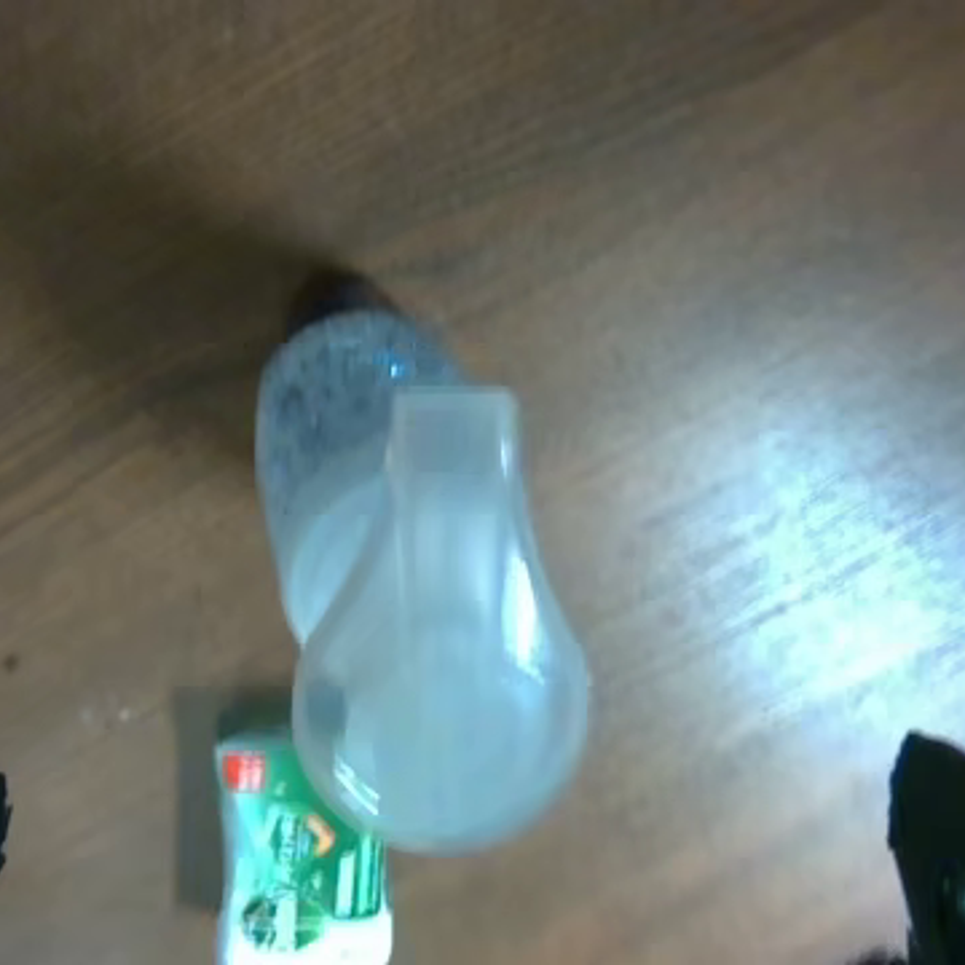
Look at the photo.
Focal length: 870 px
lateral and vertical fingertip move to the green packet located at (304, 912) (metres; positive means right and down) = [-0.033, 0.163]
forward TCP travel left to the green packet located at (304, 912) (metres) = 0.117
